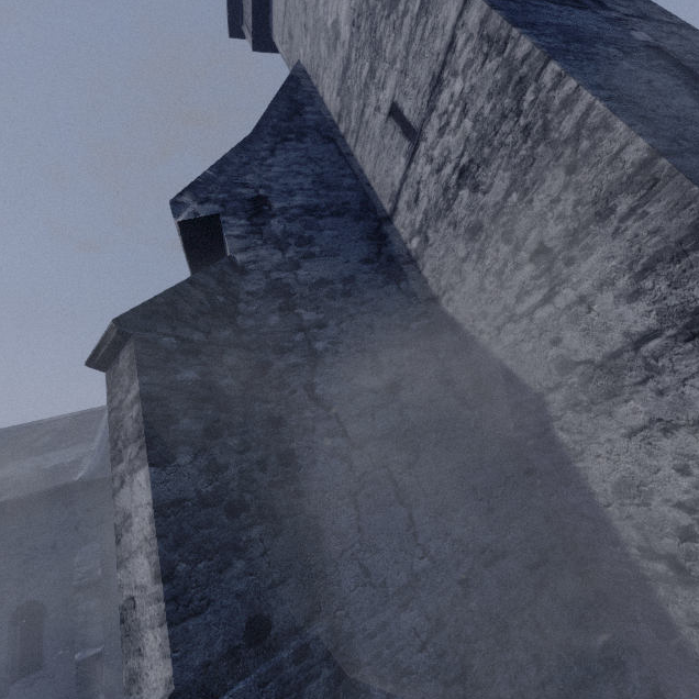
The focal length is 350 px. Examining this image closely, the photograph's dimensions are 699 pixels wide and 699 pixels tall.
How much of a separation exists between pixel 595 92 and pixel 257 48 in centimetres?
957

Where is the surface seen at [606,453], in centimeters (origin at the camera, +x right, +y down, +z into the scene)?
(212, 86, 289)

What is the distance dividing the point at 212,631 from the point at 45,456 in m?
16.5

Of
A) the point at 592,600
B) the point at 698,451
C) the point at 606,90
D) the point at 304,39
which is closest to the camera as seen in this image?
the point at 698,451

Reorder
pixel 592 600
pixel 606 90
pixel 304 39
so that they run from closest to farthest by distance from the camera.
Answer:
pixel 606 90
pixel 592 600
pixel 304 39

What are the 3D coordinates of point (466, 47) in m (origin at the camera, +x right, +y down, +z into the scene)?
(1.11, -2.86, 3.33)

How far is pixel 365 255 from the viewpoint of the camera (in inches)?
189

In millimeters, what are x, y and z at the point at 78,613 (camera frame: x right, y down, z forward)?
(-7879, 7690, 10247)

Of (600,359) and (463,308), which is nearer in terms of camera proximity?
(600,359)

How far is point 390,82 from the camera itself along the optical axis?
4.55 meters

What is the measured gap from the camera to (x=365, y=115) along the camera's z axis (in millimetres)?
5321

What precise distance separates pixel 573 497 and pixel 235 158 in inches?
238

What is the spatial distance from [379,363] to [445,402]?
2.78 ft

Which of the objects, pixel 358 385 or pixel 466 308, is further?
pixel 466 308

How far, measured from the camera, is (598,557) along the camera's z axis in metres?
3.17

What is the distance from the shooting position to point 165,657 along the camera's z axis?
1.97 metres

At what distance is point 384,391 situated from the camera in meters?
3.82

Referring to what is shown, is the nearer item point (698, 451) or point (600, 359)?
point (698, 451)

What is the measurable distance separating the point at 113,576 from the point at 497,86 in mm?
16353

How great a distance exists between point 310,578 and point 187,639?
3.45ft

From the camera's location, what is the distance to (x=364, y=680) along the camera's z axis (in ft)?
8.52

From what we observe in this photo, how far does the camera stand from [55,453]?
14.1 meters

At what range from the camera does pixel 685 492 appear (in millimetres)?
2420
